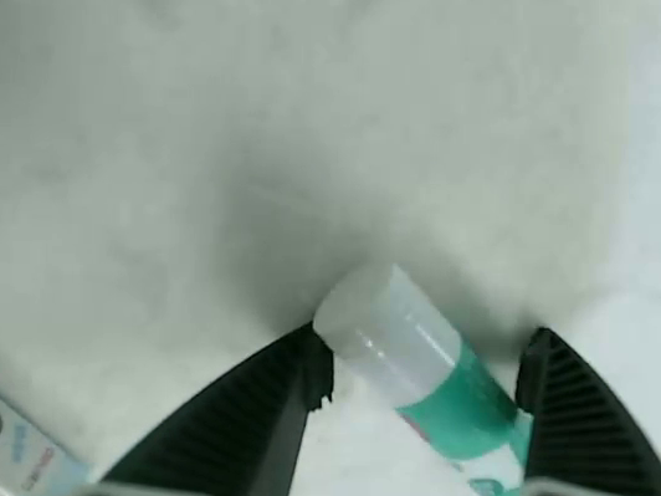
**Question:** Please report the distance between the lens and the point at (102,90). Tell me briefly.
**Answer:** It's 11.5 cm away.

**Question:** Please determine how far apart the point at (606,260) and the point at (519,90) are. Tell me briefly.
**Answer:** I'd say 4.6 cm.

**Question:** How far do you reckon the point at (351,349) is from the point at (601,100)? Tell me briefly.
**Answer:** The distance is about 7.3 cm.

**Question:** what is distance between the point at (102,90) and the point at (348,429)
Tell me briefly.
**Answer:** Approximately 10.0 cm.

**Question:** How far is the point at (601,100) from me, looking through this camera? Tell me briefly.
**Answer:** That's 11.4 cm.

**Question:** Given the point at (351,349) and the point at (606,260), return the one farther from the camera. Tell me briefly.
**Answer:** The point at (606,260) is deeper.

